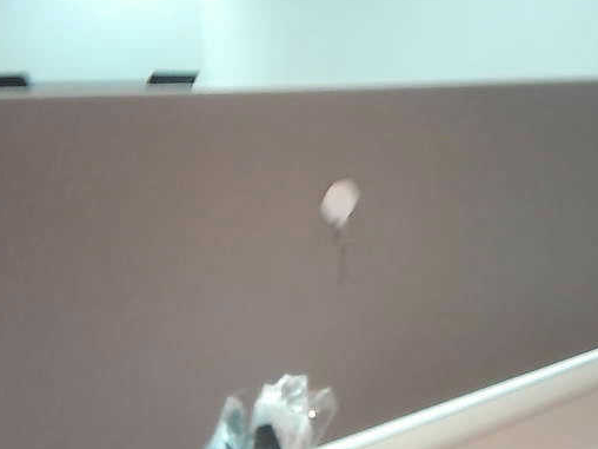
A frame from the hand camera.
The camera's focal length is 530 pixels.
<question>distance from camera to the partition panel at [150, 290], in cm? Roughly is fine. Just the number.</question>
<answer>39</answer>
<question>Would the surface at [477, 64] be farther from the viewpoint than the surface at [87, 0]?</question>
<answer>No.</answer>
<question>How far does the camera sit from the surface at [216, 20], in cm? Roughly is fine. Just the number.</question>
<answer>381</answer>
